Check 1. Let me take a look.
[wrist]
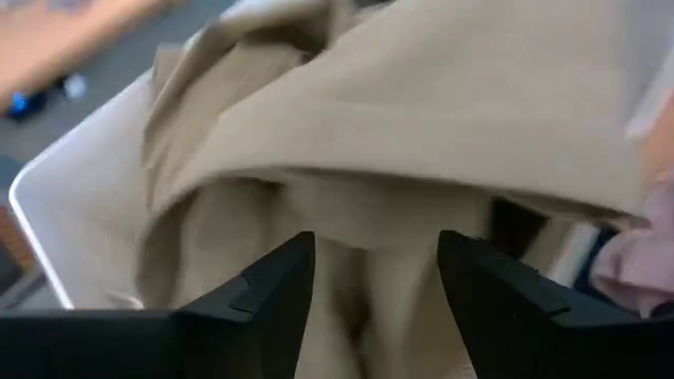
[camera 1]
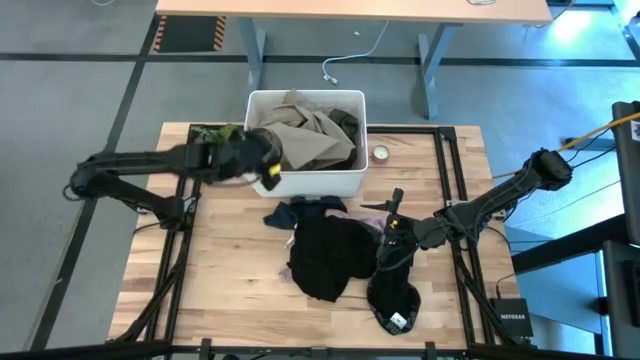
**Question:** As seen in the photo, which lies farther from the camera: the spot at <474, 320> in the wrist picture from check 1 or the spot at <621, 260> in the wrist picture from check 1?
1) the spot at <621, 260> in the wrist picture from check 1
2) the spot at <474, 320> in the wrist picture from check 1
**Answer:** 1)

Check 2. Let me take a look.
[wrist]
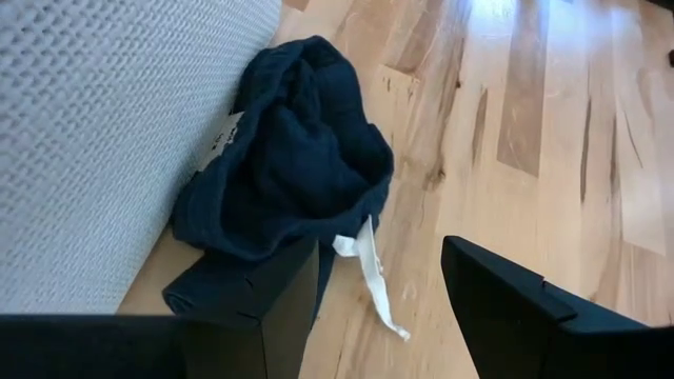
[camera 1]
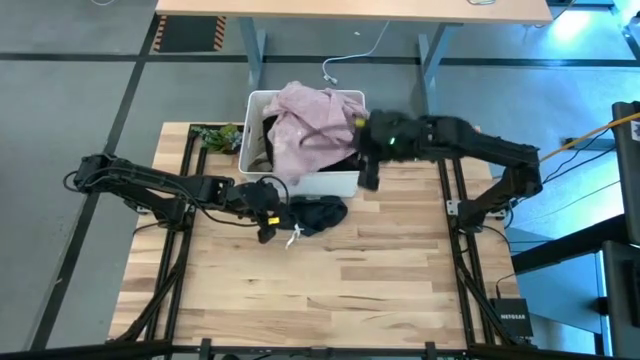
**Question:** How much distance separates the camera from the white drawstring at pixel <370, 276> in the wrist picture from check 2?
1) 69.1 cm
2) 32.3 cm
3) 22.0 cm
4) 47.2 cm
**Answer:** 3)

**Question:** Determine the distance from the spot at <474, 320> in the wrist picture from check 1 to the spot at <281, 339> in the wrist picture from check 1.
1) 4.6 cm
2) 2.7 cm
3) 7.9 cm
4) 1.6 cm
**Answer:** 1)

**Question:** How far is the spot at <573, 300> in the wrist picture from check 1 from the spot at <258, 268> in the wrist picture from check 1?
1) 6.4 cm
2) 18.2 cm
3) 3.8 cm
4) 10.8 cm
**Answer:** 1)

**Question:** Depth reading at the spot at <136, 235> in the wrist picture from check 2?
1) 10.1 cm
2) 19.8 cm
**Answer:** 2)

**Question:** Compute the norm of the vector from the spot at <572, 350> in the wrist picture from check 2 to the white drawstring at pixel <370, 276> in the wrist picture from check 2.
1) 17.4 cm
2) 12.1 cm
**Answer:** 1)

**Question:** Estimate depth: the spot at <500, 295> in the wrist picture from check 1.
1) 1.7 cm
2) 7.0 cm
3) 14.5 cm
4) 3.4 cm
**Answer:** 2)

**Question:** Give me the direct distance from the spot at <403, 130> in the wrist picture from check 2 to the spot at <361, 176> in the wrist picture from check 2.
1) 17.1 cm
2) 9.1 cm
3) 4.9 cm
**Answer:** 2)

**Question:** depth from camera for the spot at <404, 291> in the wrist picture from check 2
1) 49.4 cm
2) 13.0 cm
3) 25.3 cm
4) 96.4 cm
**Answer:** 3)

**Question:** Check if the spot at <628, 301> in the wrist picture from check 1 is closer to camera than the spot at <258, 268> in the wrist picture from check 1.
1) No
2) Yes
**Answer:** 1)

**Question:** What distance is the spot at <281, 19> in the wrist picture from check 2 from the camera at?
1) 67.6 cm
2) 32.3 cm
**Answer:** 2)

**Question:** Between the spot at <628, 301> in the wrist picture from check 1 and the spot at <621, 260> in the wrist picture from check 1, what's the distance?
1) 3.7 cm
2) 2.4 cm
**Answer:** 1)

